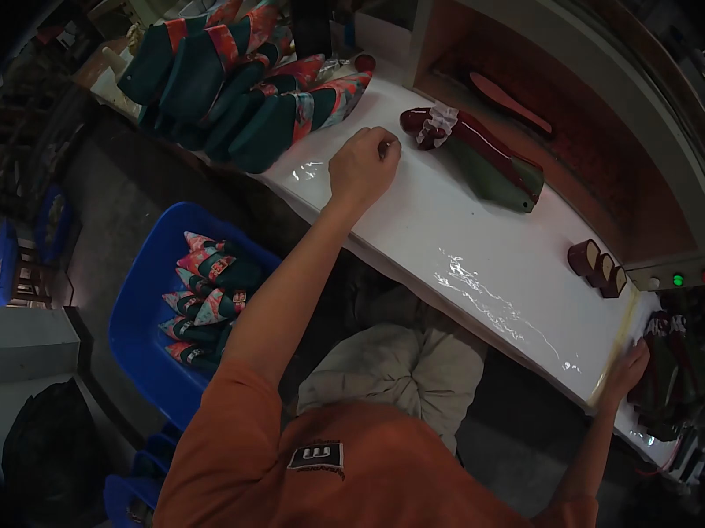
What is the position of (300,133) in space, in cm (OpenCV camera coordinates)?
(-7.8, -19.4, 36.6)

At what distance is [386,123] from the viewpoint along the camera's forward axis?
395 millimetres

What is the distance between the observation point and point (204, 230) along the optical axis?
742mm

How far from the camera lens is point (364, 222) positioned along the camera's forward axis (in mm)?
381

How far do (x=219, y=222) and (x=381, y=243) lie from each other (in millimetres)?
575

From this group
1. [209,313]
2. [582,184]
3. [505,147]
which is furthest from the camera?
[209,313]

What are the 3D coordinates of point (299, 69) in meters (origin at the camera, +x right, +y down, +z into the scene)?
(-0.092, -0.329, 0.366)

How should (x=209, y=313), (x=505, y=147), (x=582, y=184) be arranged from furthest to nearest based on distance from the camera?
(x=209, y=313) → (x=582, y=184) → (x=505, y=147)

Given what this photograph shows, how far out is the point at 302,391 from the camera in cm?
50.2

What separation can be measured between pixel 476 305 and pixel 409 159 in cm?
24.0

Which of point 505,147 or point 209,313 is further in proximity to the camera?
point 209,313

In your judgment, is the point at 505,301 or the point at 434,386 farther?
the point at 434,386

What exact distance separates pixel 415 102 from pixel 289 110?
0.734ft

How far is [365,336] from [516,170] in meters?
0.447

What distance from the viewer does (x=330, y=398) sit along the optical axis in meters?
0.444

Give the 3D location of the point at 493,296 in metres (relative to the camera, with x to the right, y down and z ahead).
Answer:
(0.207, 0.047, 0.359)

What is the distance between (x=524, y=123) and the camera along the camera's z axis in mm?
379

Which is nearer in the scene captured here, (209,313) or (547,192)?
(547,192)

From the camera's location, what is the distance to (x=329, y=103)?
0.360m

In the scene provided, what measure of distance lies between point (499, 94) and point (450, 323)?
1.436 ft

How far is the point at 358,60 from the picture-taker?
0.402 m

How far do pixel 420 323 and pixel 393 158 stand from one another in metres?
0.329

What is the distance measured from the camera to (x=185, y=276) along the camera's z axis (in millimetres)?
769
